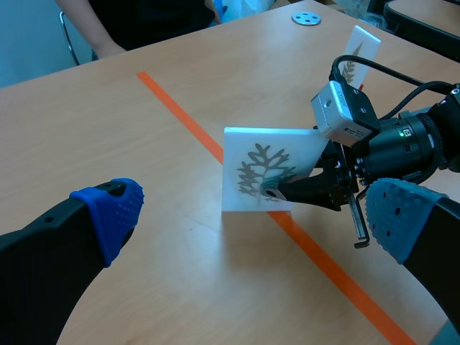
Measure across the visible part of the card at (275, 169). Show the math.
Real span ≈ 8.9 cm
Endpoints: (223, 168), (311, 171)
Apparent span = √((311 - 223)² + (171 - 168)²) = 88 px
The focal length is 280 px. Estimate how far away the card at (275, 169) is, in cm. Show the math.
Distance from the camera = focal length · real span / apparent span = 280 · 8.9 / 88 = 28.3 cm
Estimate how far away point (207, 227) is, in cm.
35.0
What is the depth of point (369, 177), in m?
0.245
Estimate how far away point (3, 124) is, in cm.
45.1
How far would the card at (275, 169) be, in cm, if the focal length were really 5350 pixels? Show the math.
Distance from the camera = focal length · real span / apparent span = 5350 · 8.9 / 88 = 541.1 cm
